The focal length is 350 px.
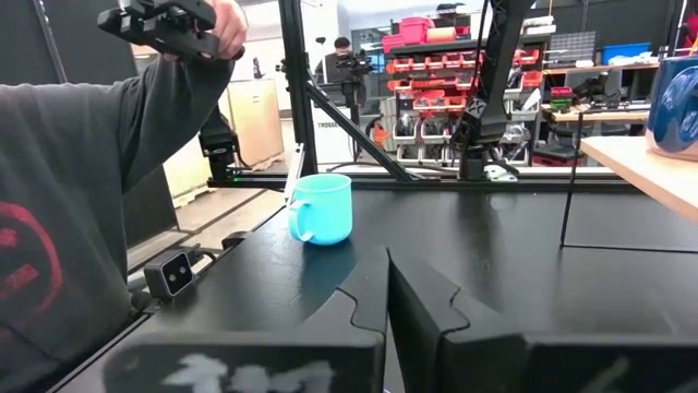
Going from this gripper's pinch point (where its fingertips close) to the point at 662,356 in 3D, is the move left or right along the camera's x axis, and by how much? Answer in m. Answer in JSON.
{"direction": "right", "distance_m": 0.018}

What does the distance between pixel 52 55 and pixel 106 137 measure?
2138mm

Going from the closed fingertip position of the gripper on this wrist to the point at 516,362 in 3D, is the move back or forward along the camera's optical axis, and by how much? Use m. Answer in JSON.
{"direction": "back", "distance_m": 0.073}

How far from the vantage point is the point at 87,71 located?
2.17 m

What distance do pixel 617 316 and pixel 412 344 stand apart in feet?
1.23

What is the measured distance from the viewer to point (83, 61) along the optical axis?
2.15 metres

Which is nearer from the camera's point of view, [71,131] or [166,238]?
[71,131]

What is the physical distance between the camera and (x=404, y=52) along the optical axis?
7.943 feet

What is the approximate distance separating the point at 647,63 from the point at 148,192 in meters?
4.81

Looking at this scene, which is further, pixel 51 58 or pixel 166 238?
pixel 166 238

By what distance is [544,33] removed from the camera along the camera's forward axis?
6.783ft

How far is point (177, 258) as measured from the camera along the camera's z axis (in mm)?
441

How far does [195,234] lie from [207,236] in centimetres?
14.0

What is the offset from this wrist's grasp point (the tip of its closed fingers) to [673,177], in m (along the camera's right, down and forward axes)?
(0.240, -0.036, 0.162)

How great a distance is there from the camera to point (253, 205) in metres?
3.37

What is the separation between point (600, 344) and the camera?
0.109ft

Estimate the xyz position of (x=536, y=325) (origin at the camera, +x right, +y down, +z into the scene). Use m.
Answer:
(0.180, 0.122, 0.339)

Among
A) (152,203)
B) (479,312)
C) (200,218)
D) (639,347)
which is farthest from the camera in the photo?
(200,218)

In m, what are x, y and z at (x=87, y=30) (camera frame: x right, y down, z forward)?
(-1.626, -1.049, 2.162)

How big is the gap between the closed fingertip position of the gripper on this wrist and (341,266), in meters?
0.37

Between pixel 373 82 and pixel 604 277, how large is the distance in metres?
3.52

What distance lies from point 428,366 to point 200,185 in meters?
3.86

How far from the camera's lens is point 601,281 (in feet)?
1.30

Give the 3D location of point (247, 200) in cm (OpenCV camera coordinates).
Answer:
(-103.1, 0.7, 351.7)

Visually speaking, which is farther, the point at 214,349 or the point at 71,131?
the point at 71,131

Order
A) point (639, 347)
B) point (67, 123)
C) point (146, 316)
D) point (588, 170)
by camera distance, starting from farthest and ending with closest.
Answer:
point (588, 170), point (67, 123), point (146, 316), point (639, 347)

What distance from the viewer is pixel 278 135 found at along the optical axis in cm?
490.1
